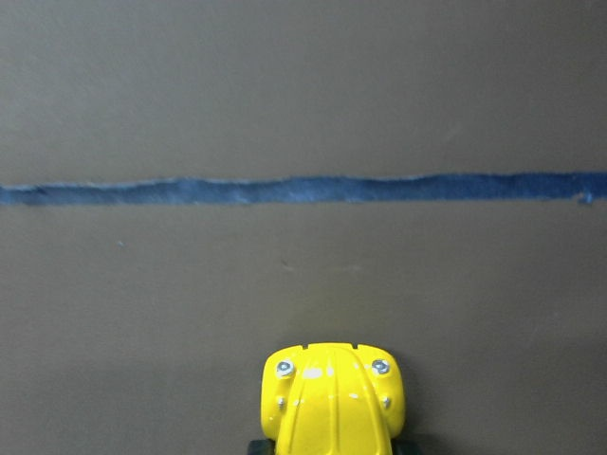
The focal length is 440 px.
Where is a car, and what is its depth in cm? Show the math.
Pixel: (332, 395)
Endpoints: (261, 398), (404, 398)
Span in the image = 404 − 261 = 143 px
Actual span ≈ 4.6 cm
Depth = focal length × actual span / span in the image = 440 × 4.6 / 143 = 14.2 cm
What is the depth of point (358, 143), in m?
0.159
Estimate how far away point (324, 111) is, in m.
0.158
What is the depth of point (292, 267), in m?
0.161
